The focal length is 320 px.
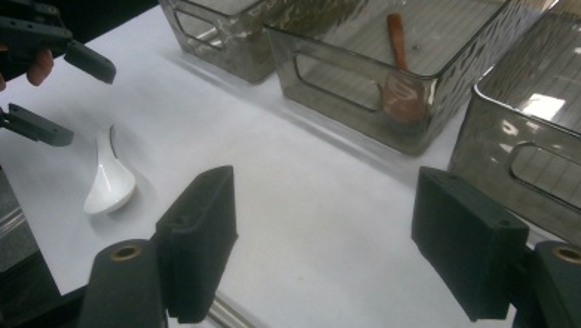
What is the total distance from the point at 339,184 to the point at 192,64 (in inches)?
10.00

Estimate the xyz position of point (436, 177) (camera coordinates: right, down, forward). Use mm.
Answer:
(41, 4, 90)

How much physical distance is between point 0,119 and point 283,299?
0.774 ft

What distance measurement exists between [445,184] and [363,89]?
0.767ft

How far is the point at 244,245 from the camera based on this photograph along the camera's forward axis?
228mm

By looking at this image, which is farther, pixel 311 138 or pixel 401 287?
pixel 311 138

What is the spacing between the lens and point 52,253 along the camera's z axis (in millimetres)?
254

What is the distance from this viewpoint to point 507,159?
0.182 metres

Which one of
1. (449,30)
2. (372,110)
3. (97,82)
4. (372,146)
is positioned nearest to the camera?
(372,110)

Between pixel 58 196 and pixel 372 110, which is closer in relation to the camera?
pixel 372 110

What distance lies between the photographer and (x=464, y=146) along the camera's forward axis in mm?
202

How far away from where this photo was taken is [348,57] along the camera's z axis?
222 mm

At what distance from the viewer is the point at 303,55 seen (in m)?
0.255

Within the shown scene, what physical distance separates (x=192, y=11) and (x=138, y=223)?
21.3 cm

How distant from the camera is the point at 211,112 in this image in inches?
13.00

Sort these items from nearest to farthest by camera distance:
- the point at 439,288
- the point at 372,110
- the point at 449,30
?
the point at 439,288 → the point at 372,110 → the point at 449,30

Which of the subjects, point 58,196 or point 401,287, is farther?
point 58,196

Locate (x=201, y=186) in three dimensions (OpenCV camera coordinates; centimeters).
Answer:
(-2.4, 0.6, 8.6)

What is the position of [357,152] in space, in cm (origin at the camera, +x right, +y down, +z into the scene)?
(5.5, -1.0, 26.4)

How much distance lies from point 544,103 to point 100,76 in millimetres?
390

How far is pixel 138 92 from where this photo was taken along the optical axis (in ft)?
1.229

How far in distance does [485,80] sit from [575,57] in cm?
18.5

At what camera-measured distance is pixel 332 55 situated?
0.232m
